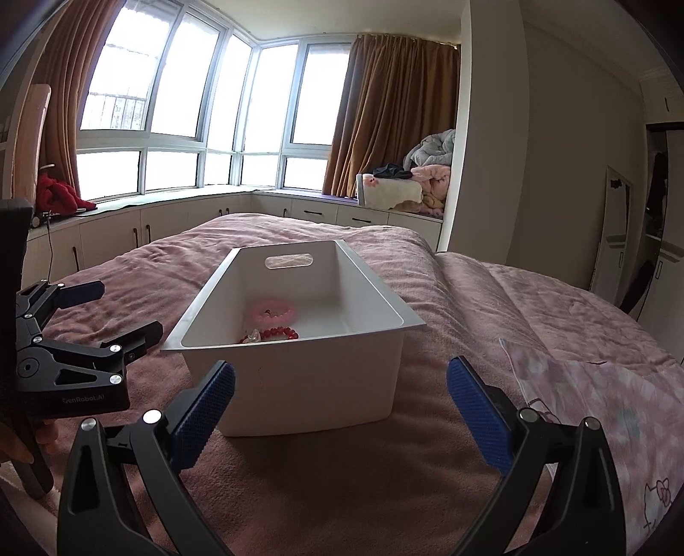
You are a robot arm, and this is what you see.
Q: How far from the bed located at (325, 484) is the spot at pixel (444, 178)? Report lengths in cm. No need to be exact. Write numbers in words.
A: one hundred eighty-four centimetres
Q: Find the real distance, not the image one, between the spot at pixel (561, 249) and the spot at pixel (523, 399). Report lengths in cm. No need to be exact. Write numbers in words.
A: one hundred seventy centimetres
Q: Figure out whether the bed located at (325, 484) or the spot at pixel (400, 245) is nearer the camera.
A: the bed located at (325, 484)
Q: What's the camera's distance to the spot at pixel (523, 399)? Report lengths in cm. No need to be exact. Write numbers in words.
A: twenty-three centimetres
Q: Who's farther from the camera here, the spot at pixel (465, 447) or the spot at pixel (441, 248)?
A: the spot at pixel (441, 248)
